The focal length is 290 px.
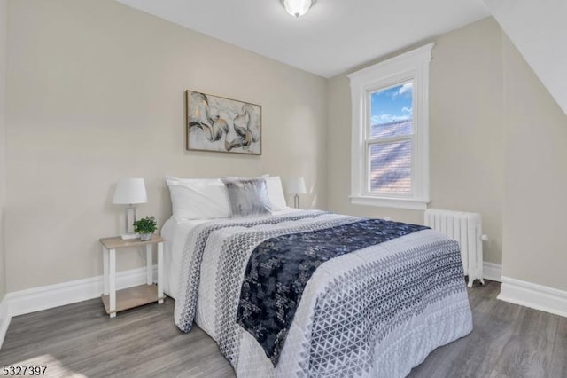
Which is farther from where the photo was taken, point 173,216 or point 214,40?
point 214,40

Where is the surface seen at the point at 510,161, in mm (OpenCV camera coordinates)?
(1908, -227, 2406)

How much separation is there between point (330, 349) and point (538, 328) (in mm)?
1749

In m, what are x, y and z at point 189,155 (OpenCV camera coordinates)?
(-0.99, -0.35, 2.99)

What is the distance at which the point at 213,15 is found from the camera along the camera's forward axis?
8.96 ft

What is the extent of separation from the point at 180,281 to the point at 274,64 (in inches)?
114

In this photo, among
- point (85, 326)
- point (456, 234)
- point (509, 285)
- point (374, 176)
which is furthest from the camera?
point (374, 176)

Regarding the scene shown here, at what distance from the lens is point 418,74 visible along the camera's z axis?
3.33 m

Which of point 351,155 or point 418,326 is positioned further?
point 351,155

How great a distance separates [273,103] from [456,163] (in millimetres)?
2251

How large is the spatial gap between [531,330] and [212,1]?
3.50 m

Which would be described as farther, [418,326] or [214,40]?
[214,40]

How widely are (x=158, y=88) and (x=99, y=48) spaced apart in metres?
0.53

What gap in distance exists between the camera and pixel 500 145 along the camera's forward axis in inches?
109

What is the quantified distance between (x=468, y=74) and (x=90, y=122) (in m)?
3.62

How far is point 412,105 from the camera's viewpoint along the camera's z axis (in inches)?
136

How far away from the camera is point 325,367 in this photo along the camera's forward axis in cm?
114

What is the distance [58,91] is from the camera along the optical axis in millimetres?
2277

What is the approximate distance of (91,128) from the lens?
7.95 feet

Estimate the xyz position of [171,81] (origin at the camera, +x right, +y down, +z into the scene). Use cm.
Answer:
(-112, -107, 286)

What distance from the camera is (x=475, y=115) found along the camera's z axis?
2928 mm

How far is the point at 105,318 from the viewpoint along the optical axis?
6.82 feet

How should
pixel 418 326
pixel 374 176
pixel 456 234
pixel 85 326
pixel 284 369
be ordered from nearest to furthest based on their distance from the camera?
pixel 284 369 < pixel 418 326 < pixel 85 326 < pixel 456 234 < pixel 374 176
